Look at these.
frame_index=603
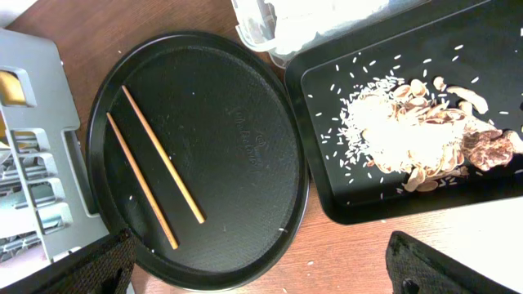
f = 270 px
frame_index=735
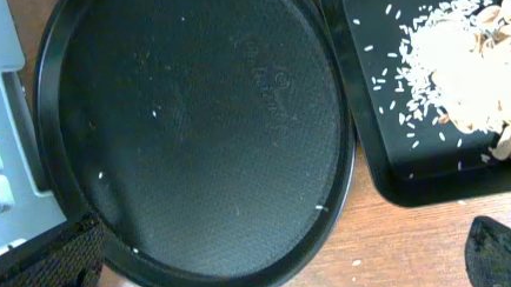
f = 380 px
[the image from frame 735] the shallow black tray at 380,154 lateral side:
Right.
